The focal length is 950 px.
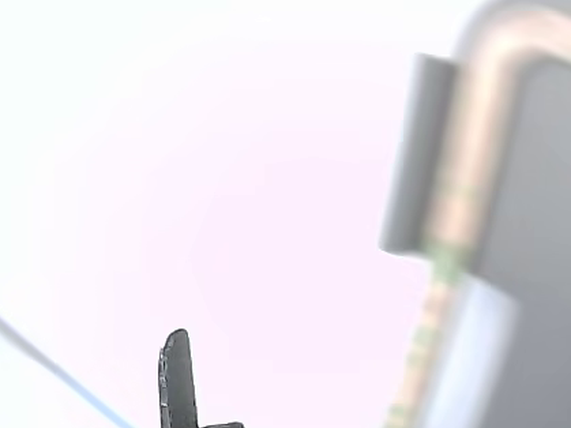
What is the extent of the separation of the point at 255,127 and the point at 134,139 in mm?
70

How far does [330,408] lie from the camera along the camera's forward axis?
346 millimetres

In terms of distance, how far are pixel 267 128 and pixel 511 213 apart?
114mm

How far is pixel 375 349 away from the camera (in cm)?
33.4

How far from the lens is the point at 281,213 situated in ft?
1.18

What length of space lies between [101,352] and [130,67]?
0.435 feet

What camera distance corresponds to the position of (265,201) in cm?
36.5

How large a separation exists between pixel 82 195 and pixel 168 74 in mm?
77

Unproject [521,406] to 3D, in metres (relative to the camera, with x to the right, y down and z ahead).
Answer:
(0.076, 0.062, 0.291)

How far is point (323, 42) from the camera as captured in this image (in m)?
0.35

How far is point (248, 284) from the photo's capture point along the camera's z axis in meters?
0.37

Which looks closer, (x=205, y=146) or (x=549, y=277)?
(x=549, y=277)

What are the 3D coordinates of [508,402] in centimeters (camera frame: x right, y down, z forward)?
(7.2, 6.1, 29.4)

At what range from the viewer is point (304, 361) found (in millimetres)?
354

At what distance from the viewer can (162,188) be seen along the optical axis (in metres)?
0.40

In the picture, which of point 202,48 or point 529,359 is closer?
point 529,359

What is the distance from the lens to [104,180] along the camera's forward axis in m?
0.42

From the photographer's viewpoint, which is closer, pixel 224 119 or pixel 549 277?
pixel 549 277

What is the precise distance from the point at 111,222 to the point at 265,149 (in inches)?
3.77

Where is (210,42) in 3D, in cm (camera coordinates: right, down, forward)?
(-3.1, -7.1, 38.3)

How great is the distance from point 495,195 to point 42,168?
248mm
